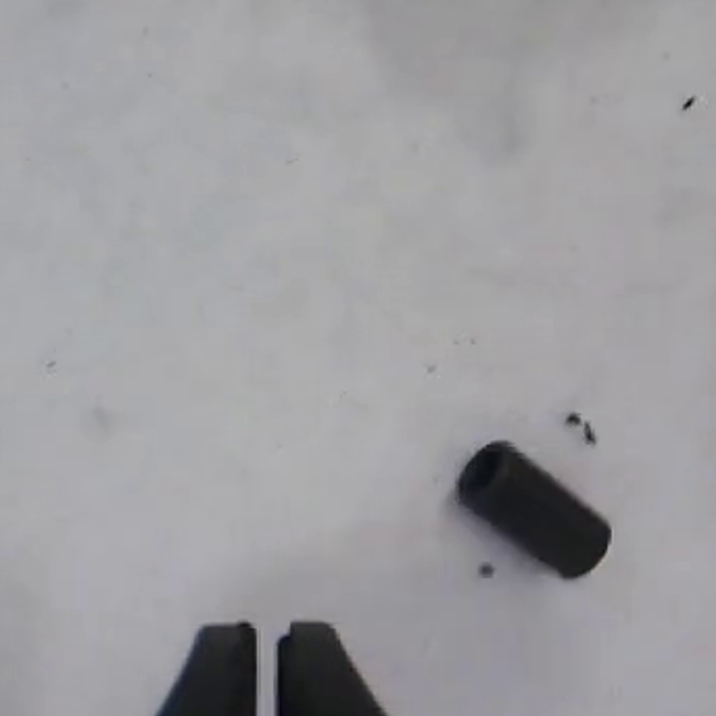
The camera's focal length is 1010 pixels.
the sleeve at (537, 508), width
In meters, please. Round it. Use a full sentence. The estimated width of the sleeve at (537, 508) is 0.02 meters.
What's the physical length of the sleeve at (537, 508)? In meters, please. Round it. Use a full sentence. The true length of the sleeve at (537, 508), not its pixel size, is 0.04 meters.
